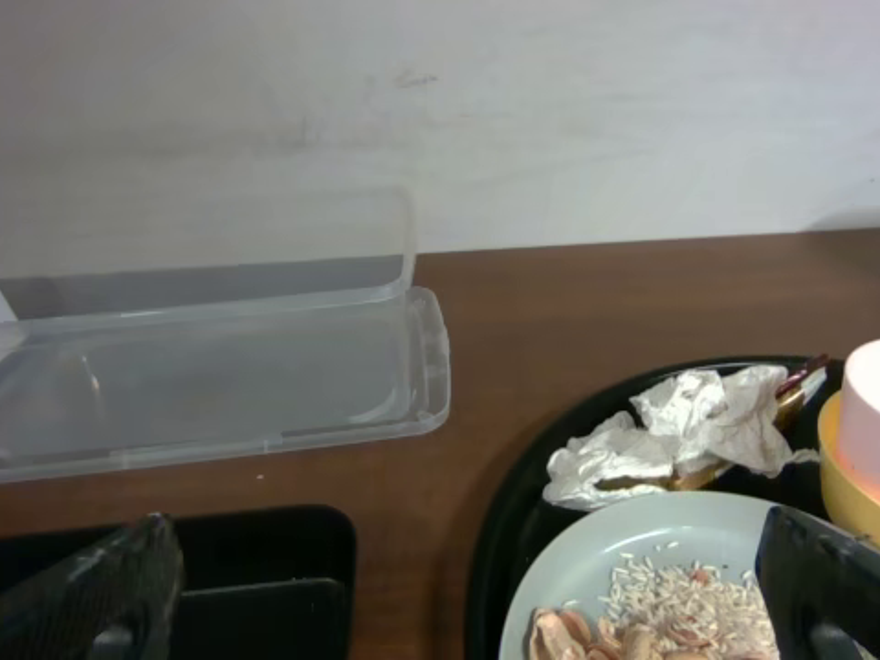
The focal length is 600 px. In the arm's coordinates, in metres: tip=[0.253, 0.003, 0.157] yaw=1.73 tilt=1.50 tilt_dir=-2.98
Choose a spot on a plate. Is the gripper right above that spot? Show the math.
Plate: at (622, 549)
Where the gripper would land: below the picture
Error right in the picture ≈ 0.060 m
Error up in the picture ≈ 0.121 m
Picture right, in the arm's axes = (cos(yaw), sin(yaw)) = (cos(1.73), sin(1.73)) = (-0.159, 0.987)
Picture up, in the arm's axes = (-sin(yaw), cos(yaw)) = (-0.987, -0.159)
Move = error right × picture right + error up × picture up = 0.060 × (-0.159, 0.987) + 0.121 × (-0.987, -0.159) = (-0.129, 0.040) m
Target = tip + move = (0.253, 0.003) + (-0.129, 0.040) = (0.124, 0.043) m
Length of the move = √((-0.129)² + 0.040²) = 0.135 m
Lined up (within 0.02 m)? 0.135 ≥ 0.02, so no
